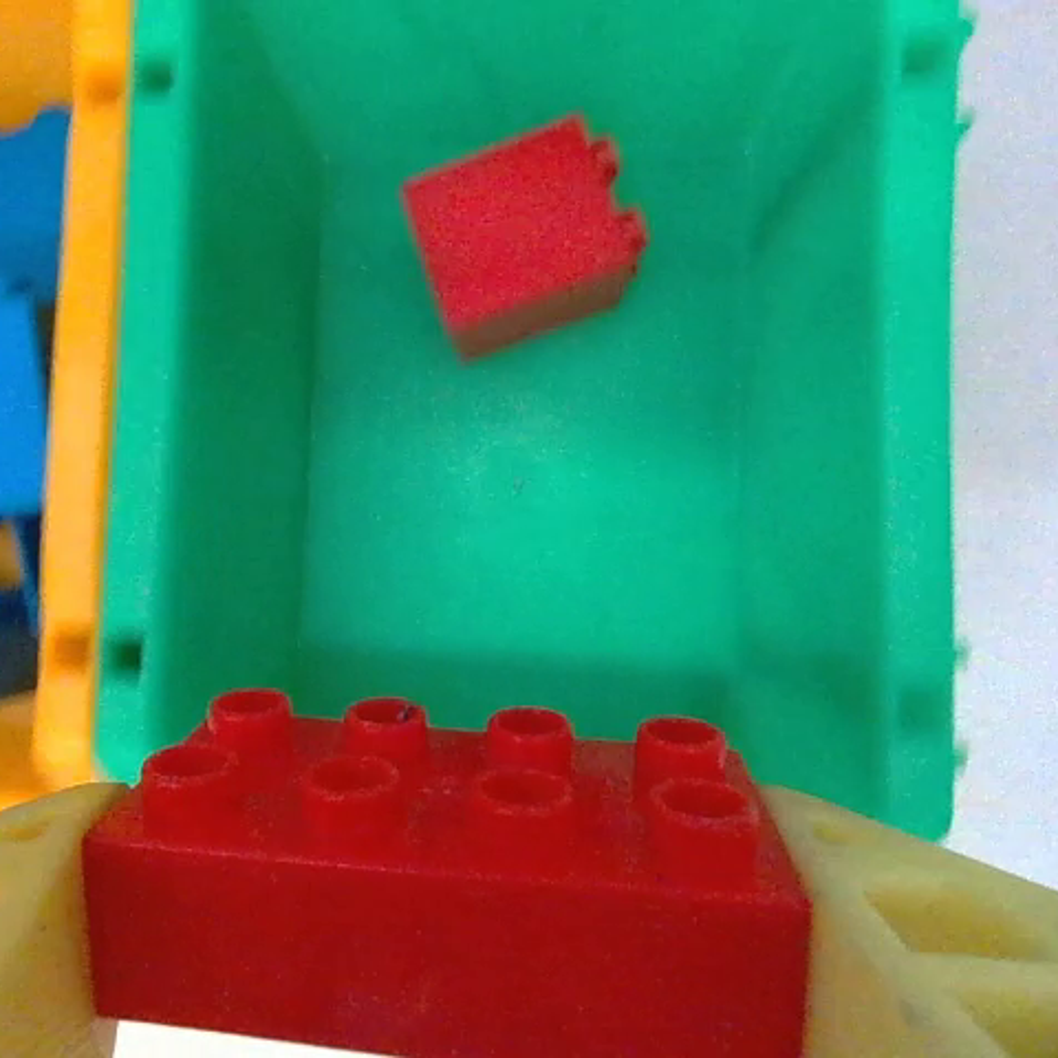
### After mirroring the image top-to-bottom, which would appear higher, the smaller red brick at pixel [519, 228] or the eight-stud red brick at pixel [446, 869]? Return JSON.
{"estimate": "the eight-stud red brick"}

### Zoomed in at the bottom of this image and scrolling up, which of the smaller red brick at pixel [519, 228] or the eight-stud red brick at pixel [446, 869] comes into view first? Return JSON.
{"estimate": "the eight-stud red brick"}

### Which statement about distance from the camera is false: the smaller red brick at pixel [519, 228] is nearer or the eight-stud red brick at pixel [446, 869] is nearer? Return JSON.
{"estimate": "the smaller red brick is nearer"}

